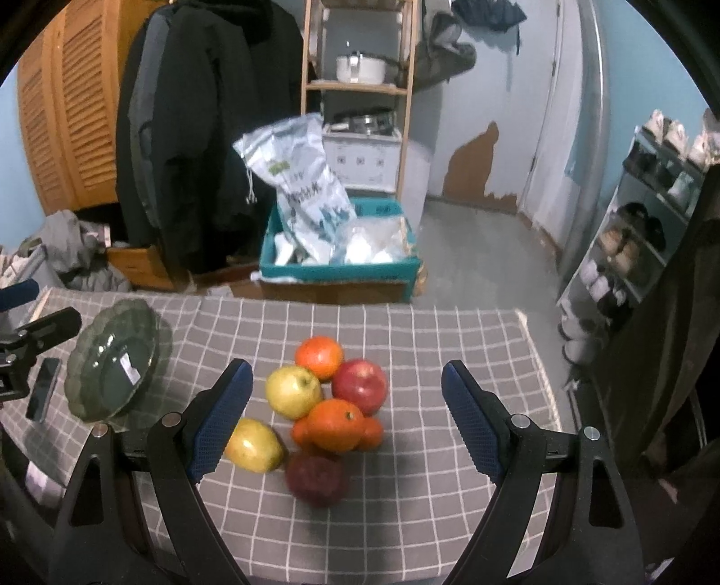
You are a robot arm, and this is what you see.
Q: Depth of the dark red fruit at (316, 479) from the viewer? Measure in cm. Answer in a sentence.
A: From where the picture was taken, the dark red fruit at (316, 479) is about 23.4 centimeters away.
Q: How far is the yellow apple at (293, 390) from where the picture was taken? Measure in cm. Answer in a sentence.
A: Along the camera's viewing axis, the yellow apple at (293, 390) is 29.5 centimeters out.
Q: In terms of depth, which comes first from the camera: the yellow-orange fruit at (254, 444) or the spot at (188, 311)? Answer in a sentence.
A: Between the yellow-orange fruit at (254, 444) and the spot at (188, 311), the one closer to the camera is the yellow-orange fruit at (254, 444).
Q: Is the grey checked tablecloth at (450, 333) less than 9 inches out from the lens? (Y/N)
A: N
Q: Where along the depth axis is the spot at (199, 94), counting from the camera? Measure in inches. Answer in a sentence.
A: In camera coordinates, the spot at (199, 94) has a depth of 17.2 inches.
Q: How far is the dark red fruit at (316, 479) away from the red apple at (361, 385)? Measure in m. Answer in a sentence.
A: A string stretched from the dark red fruit at (316, 479) to the red apple at (361, 385) would measure 0.124 meters.
